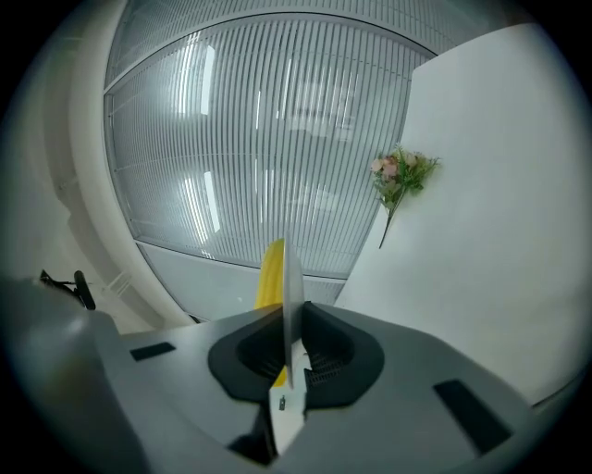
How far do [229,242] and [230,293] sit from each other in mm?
460

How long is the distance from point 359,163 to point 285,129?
0.879ft

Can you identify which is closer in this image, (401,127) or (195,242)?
(401,127)

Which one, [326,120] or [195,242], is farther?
[195,242]

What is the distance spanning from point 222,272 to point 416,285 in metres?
0.901

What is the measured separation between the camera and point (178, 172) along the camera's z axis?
0.466m

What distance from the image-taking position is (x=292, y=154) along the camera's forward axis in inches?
16.56

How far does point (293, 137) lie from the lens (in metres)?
0.392

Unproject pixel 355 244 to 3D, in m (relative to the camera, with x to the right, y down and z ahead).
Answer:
(0.263, 0.044, 0.602)

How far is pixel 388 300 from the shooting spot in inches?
13.38

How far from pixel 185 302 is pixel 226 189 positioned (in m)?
1.405

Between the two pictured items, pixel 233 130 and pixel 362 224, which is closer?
pixel 233 130

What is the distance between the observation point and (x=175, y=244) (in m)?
0.707

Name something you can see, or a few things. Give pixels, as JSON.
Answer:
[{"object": "plate", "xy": [289, 277]}, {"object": "corn", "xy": [271, 269]}]

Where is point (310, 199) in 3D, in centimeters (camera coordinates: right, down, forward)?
(4.8, -13.2, 50.6)

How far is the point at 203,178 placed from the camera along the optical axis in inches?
18.88

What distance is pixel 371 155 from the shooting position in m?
0.401

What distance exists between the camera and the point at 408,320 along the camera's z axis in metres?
0.245
